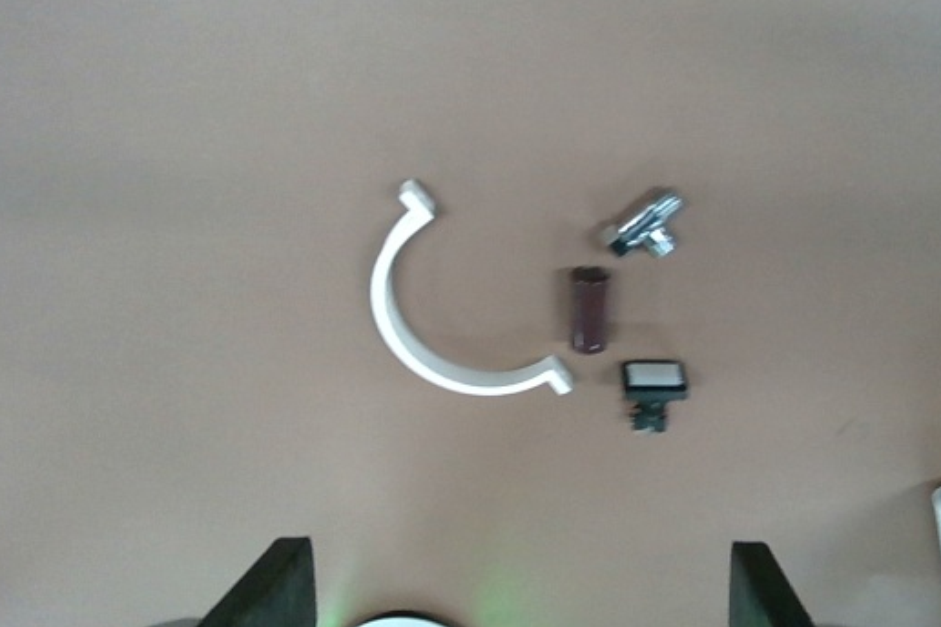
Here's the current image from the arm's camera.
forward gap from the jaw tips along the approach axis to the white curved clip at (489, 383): 40 centimetres.
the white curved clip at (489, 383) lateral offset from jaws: Left: 5 centimetres.
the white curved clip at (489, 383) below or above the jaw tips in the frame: Above.
